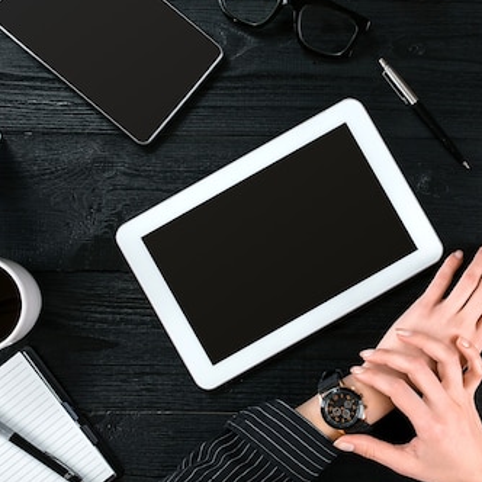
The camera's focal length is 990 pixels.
1. Tell me the distance from the viewpoint to the black eyeglasses. A rough figure will do.
About 914 mm.
2. Please tell me the depth of the surface at 209,414 as seen from the camera. A rough figure will do.
About 924 mm.
3. Taking depth into account, what's the distance between the black tablet with white frame at 279,244 and the black pen at 25,444? A rough figure will do.
About 293 mm.
4. The surface at 135,228 and the black eyeglasses at 305,6: distance? A rough figure will do.
About 255 mm.
5. I want to know how far the black pen at 25,444 is from the camera. A rough figure will do.
About 899 mm.
6. What is the depth value of the black tablet with white frame at 279,244? A rough figure will do.
About 895 mm.
7. Report the point-to-point distance between the surface at 241,344 and the surface at 247,73. A rough figure will do.
About 251 mm.
